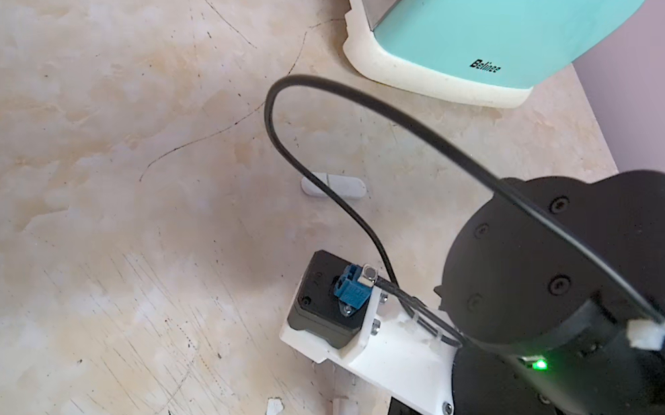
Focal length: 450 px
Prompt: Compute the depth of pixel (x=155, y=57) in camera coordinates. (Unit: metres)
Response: 0.32 m.

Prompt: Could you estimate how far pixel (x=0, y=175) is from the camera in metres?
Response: 0.23 m.

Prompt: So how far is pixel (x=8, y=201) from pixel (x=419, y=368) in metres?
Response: 0.23 m.

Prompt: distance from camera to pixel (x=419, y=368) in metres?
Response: 0.22 m.

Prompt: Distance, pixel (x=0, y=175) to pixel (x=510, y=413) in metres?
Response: 0.28 m.

